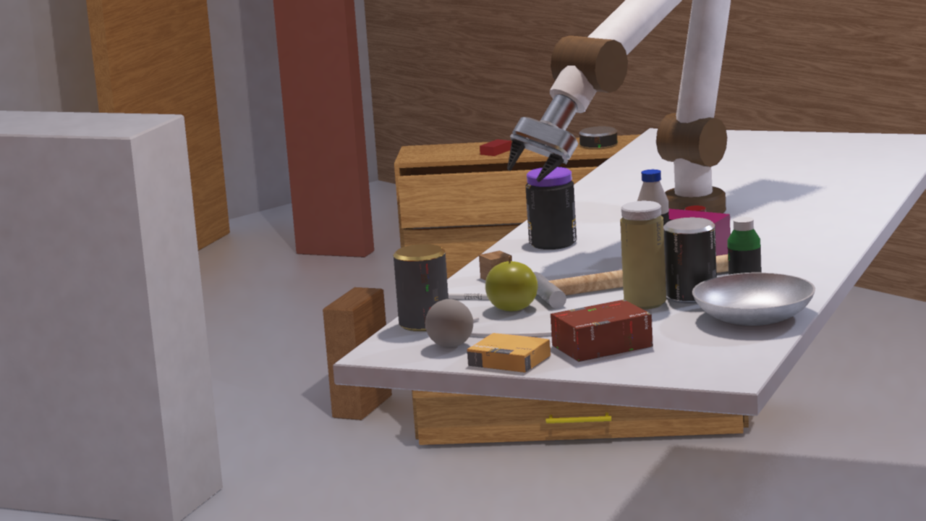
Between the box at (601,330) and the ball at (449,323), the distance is 0.21 m.
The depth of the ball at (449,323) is 2.87 m.
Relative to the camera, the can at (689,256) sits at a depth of 3.01 m.
